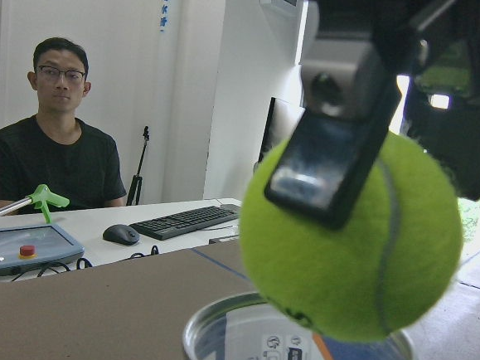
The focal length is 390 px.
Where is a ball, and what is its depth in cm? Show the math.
Pixel: (356, 282)
Edges: (241, 250), (461, 229)
Span in the image = √((461 - 241)² + (250 - 229)²) = 221 px
Real span ≈ 6.1 cm
Distance = focal length · real span / span in the image = 390 · 6.1 / 221 = 10.8 cm
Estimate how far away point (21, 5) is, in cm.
212.1
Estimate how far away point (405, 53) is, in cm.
9.2
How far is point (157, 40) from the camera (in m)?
2.566
